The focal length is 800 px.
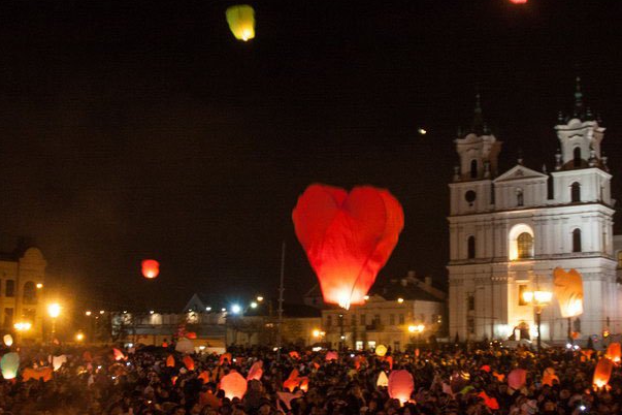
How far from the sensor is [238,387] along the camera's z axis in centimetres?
1564

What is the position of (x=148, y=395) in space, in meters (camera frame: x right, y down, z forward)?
(-2.96, 3.42, 14.46)

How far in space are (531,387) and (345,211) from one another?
5600 millimetres

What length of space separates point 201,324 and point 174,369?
54.8m

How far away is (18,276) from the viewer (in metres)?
69.8

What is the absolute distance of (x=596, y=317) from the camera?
212ft

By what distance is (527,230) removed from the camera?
7167cm

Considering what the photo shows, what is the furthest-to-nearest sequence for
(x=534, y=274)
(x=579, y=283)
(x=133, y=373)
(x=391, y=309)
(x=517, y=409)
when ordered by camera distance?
(x=391, y=309) → (x=534, y=274) → (x=579, y=283) → (x=133, y=373) → (x=517, y=409)

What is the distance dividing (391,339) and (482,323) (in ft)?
35.9

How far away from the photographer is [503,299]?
6944cm

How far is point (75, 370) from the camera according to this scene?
984 inches

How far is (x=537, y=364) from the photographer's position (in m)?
26.7

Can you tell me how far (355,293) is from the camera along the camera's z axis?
18.7m

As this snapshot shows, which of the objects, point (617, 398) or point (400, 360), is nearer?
point (617, 398)

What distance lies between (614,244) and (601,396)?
68966 mm

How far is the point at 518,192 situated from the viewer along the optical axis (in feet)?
237

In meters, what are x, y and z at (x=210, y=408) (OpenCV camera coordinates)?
(-1.35, 2.72, 10.77)

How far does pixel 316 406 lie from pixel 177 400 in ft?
11.6

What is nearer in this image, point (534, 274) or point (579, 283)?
point (579, 283)

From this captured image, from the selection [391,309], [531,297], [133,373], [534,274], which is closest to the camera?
[133,373]

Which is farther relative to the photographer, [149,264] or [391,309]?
[391,309]

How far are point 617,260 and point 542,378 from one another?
5858 cm

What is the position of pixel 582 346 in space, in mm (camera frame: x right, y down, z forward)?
(19159, 9798, 56332)
